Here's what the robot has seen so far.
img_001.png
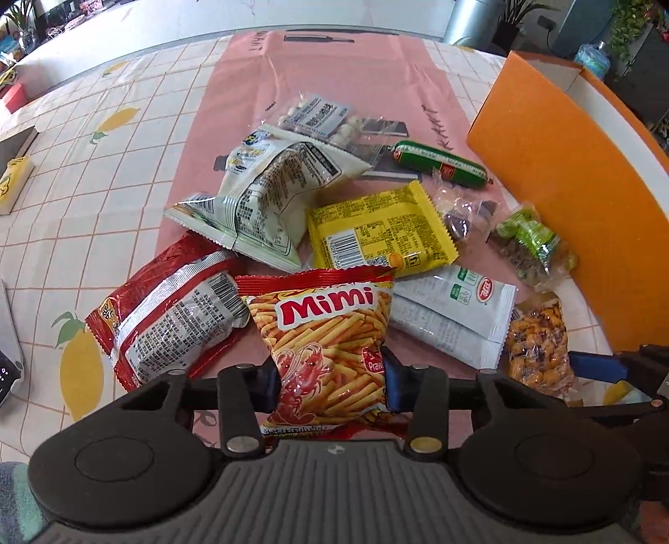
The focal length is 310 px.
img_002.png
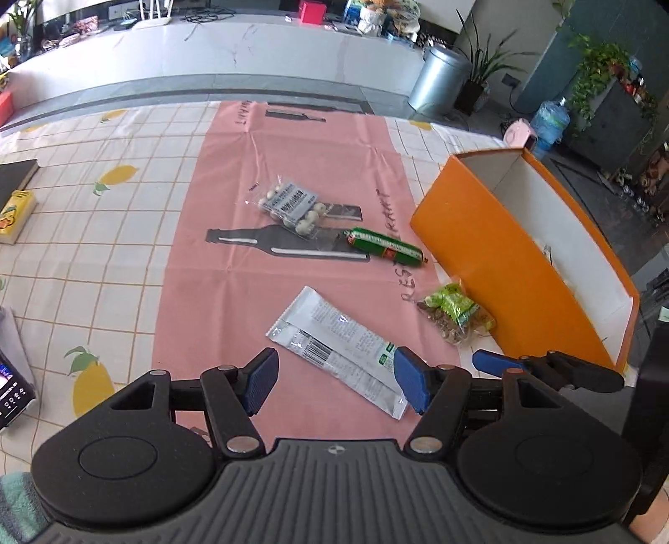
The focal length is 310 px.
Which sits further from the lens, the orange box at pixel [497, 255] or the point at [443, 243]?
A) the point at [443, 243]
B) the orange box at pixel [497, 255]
A
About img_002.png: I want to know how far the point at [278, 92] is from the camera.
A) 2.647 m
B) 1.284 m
B
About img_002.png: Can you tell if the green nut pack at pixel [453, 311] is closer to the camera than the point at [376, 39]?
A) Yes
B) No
A
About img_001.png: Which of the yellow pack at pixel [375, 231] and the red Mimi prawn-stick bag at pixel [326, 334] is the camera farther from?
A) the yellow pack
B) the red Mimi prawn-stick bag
A
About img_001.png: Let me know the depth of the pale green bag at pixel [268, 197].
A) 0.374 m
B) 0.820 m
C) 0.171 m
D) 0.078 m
C
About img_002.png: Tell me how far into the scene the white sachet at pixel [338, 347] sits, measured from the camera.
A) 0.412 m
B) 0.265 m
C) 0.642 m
B
